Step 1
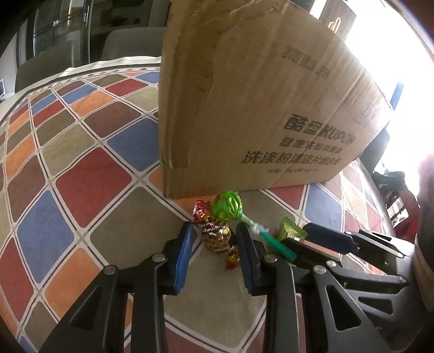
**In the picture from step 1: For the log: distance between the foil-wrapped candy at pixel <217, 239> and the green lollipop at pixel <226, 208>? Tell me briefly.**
My estimate is 2.3 cm.

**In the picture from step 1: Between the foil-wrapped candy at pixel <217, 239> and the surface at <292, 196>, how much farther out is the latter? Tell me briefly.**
Approximately 6.2 cm.

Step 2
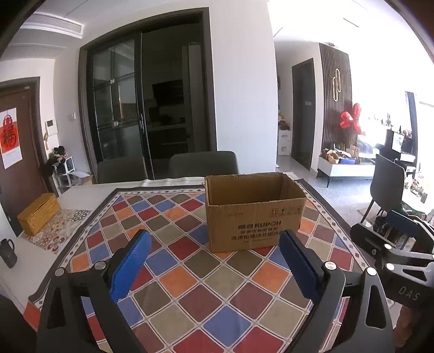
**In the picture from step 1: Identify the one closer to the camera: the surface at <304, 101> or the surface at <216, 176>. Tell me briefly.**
Looks like the surface at <304, 101>.

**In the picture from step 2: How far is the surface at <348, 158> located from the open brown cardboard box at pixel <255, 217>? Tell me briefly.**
My estimate is 250.2 cm.

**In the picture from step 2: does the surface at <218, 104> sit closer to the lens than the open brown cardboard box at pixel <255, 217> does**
no

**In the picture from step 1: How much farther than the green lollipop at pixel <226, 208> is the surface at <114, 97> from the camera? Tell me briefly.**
Something like 8.9 cm.

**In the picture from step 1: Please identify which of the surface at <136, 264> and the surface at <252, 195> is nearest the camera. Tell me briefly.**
Closer: the surface at <136, 264>

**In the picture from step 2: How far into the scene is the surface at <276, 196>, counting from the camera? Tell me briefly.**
Approximately 49.2 cm.

